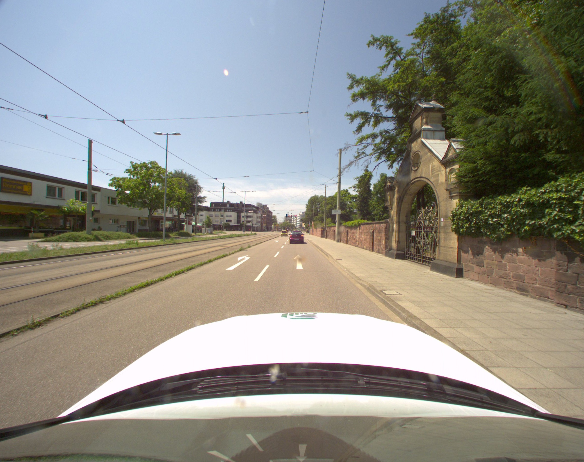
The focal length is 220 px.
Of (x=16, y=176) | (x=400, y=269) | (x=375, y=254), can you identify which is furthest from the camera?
(x=16, y=176)

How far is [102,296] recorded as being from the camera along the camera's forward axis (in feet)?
16.5

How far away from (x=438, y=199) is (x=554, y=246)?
12.1ft

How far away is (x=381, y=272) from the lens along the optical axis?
24.4 ft

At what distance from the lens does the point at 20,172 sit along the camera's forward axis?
2244 centimetres

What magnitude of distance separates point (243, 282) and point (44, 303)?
4.12m

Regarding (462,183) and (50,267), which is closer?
(462,183)

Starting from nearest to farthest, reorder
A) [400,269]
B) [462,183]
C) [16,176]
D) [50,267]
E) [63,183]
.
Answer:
[462,183] < [400,269] < [50,267] < [16,176] < [63,183]

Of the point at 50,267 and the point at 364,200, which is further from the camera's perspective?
the point at 364,200

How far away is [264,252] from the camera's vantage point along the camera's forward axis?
49.1 feet

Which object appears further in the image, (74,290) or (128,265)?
(128,265)

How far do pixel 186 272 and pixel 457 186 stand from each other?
31.1 ft

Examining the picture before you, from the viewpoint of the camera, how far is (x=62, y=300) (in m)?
4.76

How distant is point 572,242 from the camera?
389 centimetres

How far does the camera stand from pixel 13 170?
21830 millimetres

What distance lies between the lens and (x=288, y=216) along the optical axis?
65.6 metres

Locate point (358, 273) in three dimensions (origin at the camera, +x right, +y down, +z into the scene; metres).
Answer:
(2.09, 1.47, 7.36)

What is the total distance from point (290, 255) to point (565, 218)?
10.6m

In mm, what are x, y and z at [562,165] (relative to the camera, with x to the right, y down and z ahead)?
(5458, -1298, 4478)

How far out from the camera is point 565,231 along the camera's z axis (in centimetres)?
387

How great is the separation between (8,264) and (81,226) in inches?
1200

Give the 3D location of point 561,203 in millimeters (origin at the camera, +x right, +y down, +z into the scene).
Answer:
(4746, -470, 3911)

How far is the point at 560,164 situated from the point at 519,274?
2.36 m
